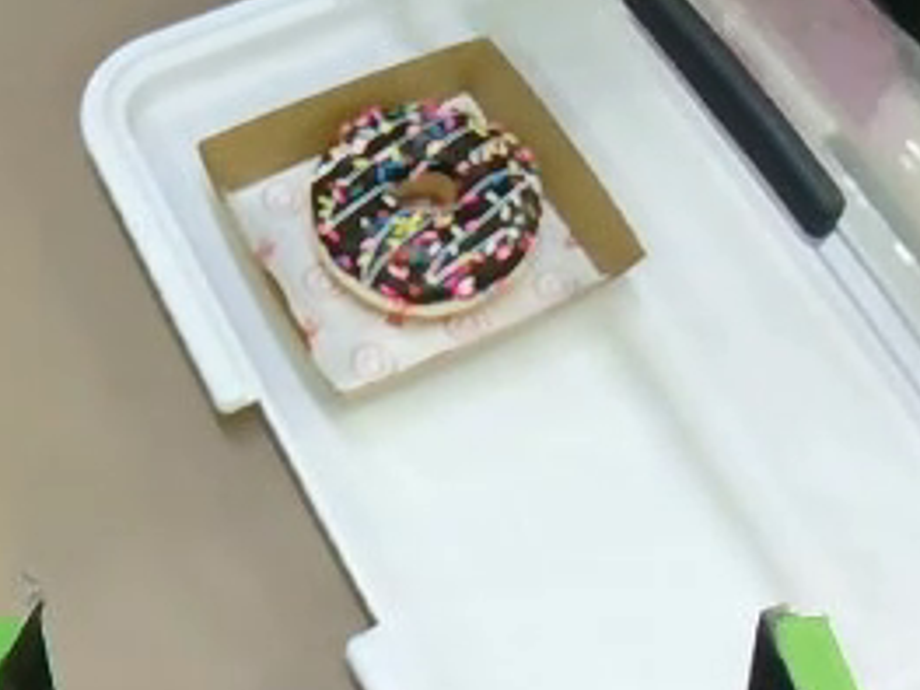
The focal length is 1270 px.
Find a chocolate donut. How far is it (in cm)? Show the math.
Pixel: (425, 194)
Edge pixels: (313, 210), (540, 210)
Apparent span = 540 - 313 = 227 px
Real span: about 9.1 cm
Depth = focal length * real span / apparent span = 1270 * 9.1 / 227 = 50.9 cm
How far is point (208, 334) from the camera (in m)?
0.48
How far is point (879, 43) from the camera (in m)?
0.36
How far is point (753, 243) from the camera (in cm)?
54.2
